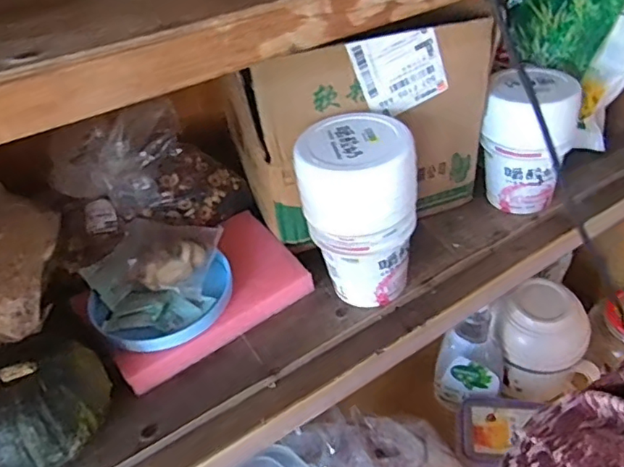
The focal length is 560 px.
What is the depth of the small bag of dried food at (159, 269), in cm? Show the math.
Opposite edges: (81, 277), (222, 228)
Actual span ≈ 13.9 cm
Apparent span = sqrt((222 - 81)^2 + (277 - 228)^2) = 149 px
Distance from the camera = focal length * actual span / apparent span = 560 * 13.9 / 149 = 52.2 cm
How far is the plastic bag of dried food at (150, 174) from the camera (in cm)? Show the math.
Opposite edges: (60, 250), (248, 191)
Actual span ≈ 19.7 cm
Apparent span = sqrt((248 - 60)^2 + (250 - 191)^2) = 197 px
Distance from the camera = focal length * actual span / apparent span = 560 * 19.7 / 197 = 56.0 cm
